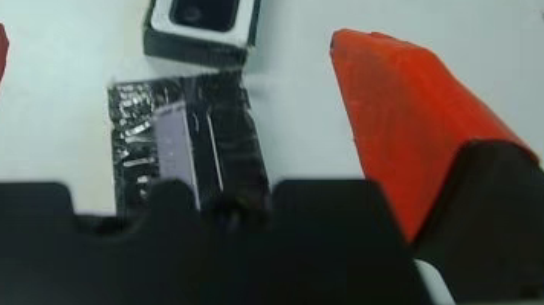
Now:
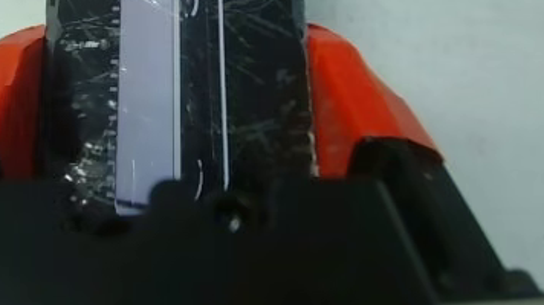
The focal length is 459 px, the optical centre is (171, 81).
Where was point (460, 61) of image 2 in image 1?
[376, 4]
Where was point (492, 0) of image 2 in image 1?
out of view
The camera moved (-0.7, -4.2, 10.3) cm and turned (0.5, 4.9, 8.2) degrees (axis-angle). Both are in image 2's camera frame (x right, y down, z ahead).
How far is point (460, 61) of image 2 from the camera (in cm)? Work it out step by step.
Same point in image 1: (376, 4)
Lens distortion: small
With the camera's turn undone = (376, 4) rotated by (-0.5, -4.9, -8.2) degrees = (318, -14)
Parallax in x = 318 - 460 = -142 px
Pixels from centre = 318 - 171 = 147 px
Depth = (focal length · move right - pixels from centre · move ahead) / parallax = (459 · (-0.7) - 147 · 10.3) / (-142) = (-321.3 - 1514.1) / (-142) = -1835.4 / (-142) = 12.9 cm
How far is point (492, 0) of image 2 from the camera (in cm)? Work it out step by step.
Same point in image 1: out of view, so can't triangulate
Depth by eye ≈ 14.0 cm
